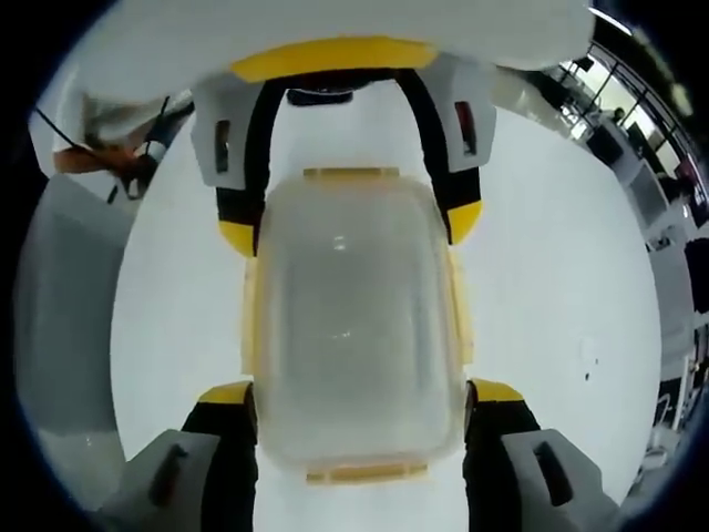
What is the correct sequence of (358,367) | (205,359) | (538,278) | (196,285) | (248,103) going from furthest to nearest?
(538,278)
(196,285)
(205,359)
(358,367)
(248,103)

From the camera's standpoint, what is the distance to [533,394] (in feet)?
0.55

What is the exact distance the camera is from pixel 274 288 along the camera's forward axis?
0.493 feet

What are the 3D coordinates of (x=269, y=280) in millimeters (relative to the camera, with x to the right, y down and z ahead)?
(-59, 5, 150)

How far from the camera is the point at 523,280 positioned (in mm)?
205

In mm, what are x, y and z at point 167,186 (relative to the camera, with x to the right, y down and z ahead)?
(-256, -117, 223)

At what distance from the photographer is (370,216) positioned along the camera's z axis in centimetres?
16.6

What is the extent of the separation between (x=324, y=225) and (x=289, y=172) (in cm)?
11.1

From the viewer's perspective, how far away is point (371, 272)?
158mm

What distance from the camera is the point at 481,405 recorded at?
0.07m

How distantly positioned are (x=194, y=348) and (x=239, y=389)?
124 mm

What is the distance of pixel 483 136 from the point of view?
7.9 centimetres

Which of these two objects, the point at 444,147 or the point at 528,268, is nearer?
the point at 444,147

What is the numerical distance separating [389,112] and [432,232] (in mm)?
232

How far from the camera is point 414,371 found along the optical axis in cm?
13.9

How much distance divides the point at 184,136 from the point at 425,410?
473 millimetres

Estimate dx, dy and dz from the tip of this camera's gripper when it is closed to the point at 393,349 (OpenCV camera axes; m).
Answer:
(0.012, -0.007, 0.016)

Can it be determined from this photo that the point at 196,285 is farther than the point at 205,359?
Yes

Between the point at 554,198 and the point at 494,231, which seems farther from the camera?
the point at 554,198

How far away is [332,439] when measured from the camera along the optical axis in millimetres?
121

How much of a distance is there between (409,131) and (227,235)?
0.26 m

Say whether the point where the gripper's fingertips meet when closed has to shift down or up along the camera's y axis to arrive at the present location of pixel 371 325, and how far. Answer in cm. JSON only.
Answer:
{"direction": "up", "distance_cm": 2.2}

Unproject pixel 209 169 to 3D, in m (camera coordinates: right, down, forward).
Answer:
(-0.067, -0.047, 0.083)

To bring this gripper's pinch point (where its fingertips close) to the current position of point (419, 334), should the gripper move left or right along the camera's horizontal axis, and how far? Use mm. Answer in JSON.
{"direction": "right", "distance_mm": 29}

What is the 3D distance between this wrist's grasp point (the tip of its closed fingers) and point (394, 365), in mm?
18

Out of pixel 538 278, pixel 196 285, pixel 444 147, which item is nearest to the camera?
pixel 444 147

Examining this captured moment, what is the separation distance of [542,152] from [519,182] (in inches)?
6.49
